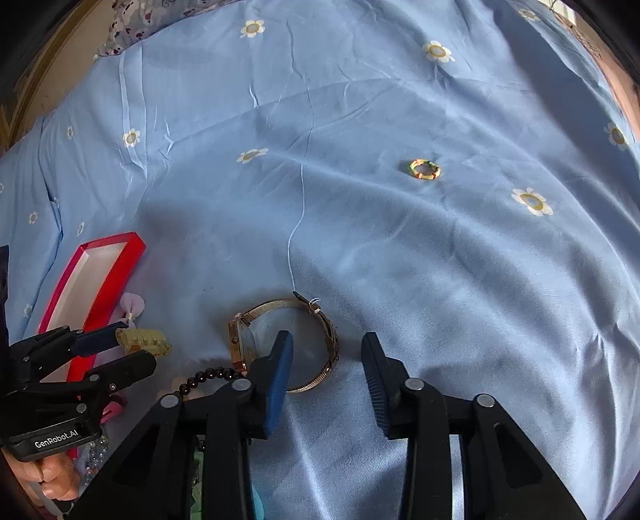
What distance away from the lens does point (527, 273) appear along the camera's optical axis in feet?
0.367

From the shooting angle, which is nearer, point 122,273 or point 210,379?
point 210,379

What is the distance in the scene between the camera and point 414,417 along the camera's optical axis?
0.065m

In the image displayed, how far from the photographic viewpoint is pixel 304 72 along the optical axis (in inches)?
11.55

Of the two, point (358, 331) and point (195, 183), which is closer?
point (358, 331)

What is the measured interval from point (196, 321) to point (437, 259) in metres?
0.171

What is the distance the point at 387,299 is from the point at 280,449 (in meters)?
0.099

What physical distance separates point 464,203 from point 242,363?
7.52 inches

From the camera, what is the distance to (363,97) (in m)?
0.279

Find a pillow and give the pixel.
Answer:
[160, 15]

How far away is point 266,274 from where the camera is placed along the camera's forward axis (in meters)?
0.169

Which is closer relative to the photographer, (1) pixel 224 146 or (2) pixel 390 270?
(2) pixel 390 270

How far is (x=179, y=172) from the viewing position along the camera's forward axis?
34.8cm

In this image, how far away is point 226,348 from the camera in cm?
14.6

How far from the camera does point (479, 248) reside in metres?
0.129

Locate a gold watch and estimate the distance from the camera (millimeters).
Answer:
(237, 343), 126 millimeters

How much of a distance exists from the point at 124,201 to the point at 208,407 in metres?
0.535

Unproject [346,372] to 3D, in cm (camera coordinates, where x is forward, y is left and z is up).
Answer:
(11.9, -1.1, -5.0)

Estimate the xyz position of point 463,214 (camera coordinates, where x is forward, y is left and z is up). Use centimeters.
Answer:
(15.4, -10.0, 4.3)
